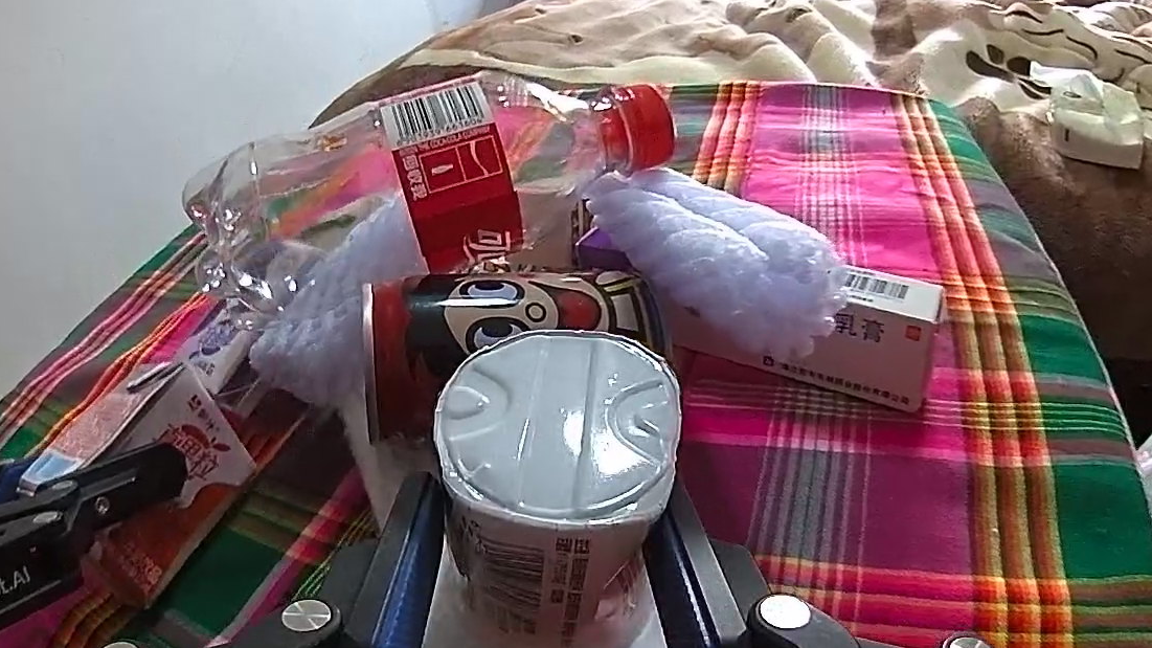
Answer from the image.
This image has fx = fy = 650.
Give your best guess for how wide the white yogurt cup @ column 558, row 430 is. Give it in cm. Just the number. 3.7
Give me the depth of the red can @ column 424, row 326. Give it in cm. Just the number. 16.7
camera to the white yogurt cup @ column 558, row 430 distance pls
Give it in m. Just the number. 0.110
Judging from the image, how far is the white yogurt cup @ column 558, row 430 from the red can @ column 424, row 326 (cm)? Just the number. 6.8
